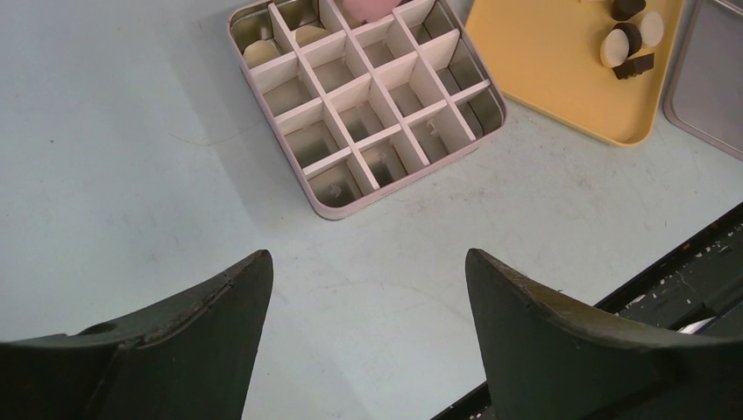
What's the spacing between the jaw tips and the yellow tray at pixel (537, 37)?
Options: 14.4 inches | 65.5 inches | 39.6 inches | 23.9 inches
-> 14.4 inches
